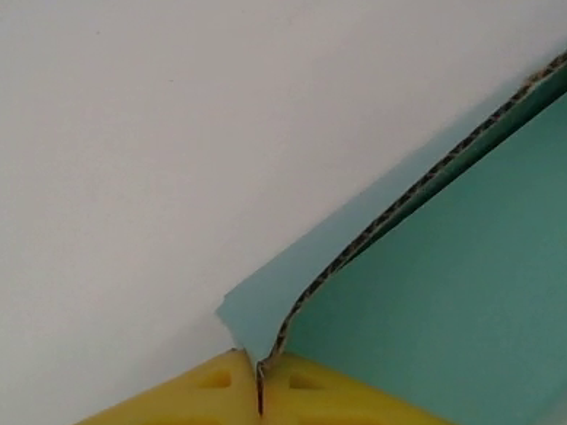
Tell me how far into the scene the spot at pixel [190, 320] sits, measured from the camera. Use mm. Tell me briefly.
Answer: The camera is 231 millimetres from the spot at pixel [190, 320].
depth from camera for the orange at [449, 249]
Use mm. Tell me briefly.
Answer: This photo doesn't show any orange.
Locate the paper box with one point.
Answer: [506, 261]
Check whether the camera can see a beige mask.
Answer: No.
